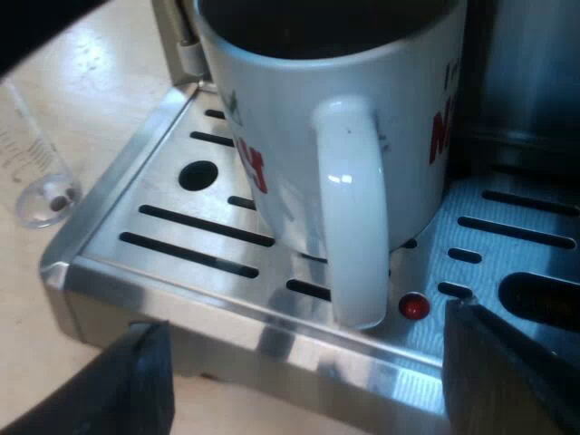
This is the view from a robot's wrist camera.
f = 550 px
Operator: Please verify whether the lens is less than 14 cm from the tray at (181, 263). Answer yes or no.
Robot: No
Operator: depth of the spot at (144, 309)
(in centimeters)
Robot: Close to 21.9 cm.
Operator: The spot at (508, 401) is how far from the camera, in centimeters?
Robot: I'd estimate 8.8 cm.
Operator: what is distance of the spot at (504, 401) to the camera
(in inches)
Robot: I'd say 3.5 in.
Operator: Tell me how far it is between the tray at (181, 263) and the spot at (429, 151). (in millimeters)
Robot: ~107 mm
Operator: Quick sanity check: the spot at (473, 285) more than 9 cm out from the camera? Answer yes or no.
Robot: Yes
